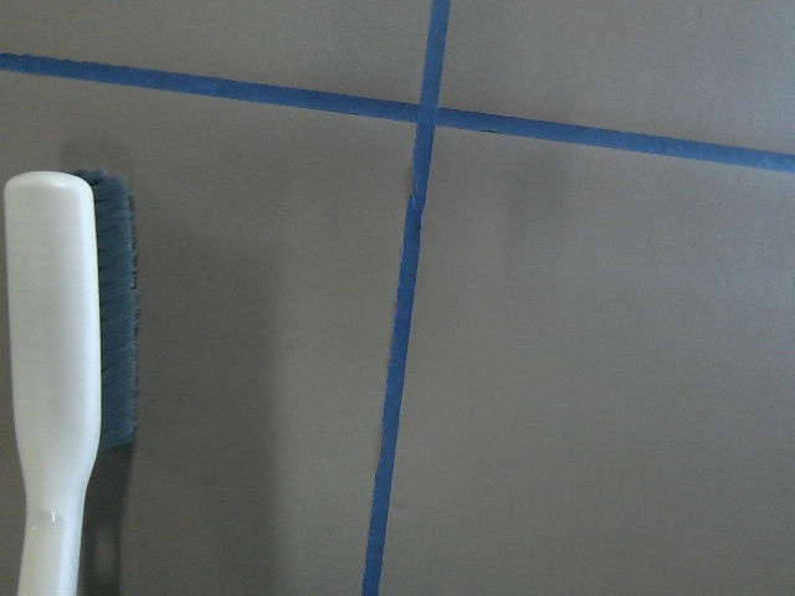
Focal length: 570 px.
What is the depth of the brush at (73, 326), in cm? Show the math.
Physical size ≈ 17.6 cm
Edge pixels: (68, 175), (80, 537)
Size in pixels = √((80 − 68)² + (537 − 175)²) = 362 px
Distance = focal length × physical size ÷ size in pixels = 570 × 17.6 ÷ 362 = 27.7 cm
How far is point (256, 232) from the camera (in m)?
0.321
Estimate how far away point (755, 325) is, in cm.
34.2
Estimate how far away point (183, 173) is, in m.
0.315
